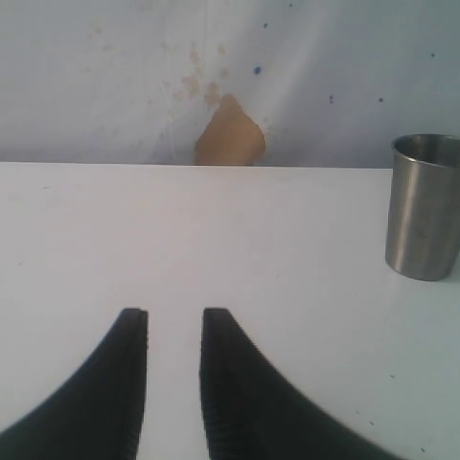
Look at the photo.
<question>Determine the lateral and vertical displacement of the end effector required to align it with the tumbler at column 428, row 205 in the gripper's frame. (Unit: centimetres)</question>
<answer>22.6 right, 7.0 down</answer>
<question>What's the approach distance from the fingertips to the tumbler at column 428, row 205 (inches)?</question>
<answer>11.3</answer>
